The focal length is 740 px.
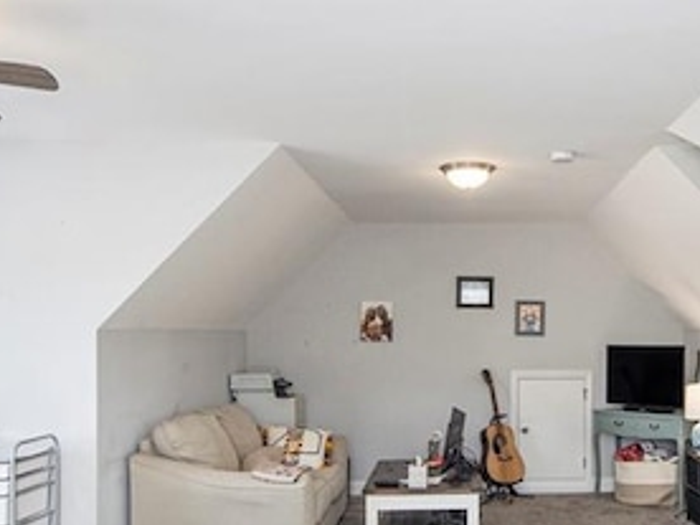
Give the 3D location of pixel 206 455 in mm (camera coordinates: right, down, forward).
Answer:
(-842, 1192, 4673)

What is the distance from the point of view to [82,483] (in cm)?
407

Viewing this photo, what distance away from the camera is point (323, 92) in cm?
318

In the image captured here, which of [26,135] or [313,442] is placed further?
[313,442]

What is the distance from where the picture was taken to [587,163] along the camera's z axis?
164 inches

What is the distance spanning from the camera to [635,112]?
319 cm

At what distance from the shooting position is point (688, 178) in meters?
3.75

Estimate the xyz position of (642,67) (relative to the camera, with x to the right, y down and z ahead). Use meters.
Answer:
(1.09, -0.72, 2.67)

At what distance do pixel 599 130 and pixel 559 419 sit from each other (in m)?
3.42

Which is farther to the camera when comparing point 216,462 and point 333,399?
point 333,399

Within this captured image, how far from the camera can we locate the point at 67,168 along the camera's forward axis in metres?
4.16

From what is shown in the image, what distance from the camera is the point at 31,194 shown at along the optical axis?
4.18 meters

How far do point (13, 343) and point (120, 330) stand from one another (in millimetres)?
499

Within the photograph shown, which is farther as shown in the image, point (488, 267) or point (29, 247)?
point (488, 267)

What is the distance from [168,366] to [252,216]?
1169 mm

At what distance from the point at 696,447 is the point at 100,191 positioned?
170 inches

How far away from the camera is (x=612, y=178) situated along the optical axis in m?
4.49

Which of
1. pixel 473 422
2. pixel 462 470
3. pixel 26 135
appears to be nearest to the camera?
pixel 26 135

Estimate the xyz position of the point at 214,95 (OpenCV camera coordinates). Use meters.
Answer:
(-0.52, -0.66, 3.27)

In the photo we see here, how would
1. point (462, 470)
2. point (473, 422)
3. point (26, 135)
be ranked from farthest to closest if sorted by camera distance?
point (473, 422)
point (462, 470)
point (26, 135)

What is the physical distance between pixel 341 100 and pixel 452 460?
2.84 metres

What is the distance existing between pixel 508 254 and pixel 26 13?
180 inches

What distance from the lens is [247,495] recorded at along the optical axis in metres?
4.23
